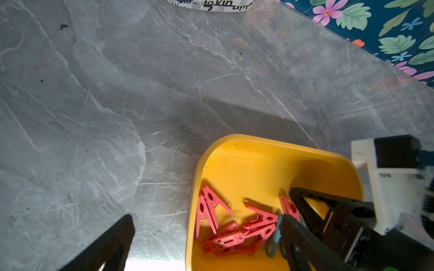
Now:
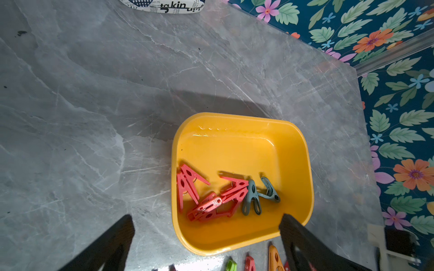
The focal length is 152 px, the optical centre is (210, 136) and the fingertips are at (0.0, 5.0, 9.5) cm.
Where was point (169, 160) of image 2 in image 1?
[190, 177]
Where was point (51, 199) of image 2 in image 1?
[67, 201]
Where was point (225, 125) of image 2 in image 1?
[260, 149]
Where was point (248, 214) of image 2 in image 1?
[273, 257]
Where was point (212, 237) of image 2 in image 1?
out of view
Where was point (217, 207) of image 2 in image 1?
[237, 244]
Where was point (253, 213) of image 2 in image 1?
[279, 256]
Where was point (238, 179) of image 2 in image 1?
[266, 213]
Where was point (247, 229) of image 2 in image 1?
out of view
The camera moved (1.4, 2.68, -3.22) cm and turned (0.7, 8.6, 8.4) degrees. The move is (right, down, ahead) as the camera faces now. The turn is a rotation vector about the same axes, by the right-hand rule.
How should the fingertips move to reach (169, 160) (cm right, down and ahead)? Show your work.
Same point in image 1: (190, 177)
Lens distortion: small
Without the rotation = (190, 177) rotated by (-0.7, -8.6, -8.4) degrees = (173, 184)
Disparity in y = 184 - 160 = 24 px
Pixels from centre = 184 - 136 = 48 px
Depth = (focal length * move down - pixels from centre * move ahead) / disparity = (152 * 2.68 - 48 * (-3.22)) / 24 = (407.36 - (-154.56)) / 24 = 561.92 / 24 = 23.4 cm
Right of the camera ~ -6.4 cm
Down from the camera ~ 3.5 cm
Offset = (right, down, depth) - fingertips = (-6.4, 3.5, 23.4) - (0.0, 5.0, 9.5) = (-6.4, -1.5, 13.9) cm
Between the fingers? no
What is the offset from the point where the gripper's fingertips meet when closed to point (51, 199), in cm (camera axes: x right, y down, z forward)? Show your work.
Same point in image 1: (67, 201)
Lens distortion: small
Without the rotation = (67, 201) rotated by (-0.7, -8.6, -8.4) degrees = (30, 240)
Disparity in y = 240 - 199 = 41 px
Pixels from centre = 240 - 136 = 104 px
Depth = (focal length * move down - pixels from centre * move ahead) / disparity = (152 * 2.68 - 104 * (-3.22)) / 41 = (407.36 - (-334.88)) / 41 = 742.24 / 41 = 18.1 cm
Right of the camera ~ -19.1 cm
Down from the camera ~ 7.1 cm
Offset = (right, down, depth) - fingertips = (-19.1, 7.1, 18.1) - (0.0, 5.0, 9.5) = (-19.1, 2.1, 8.6) cm
Between the fingers? no
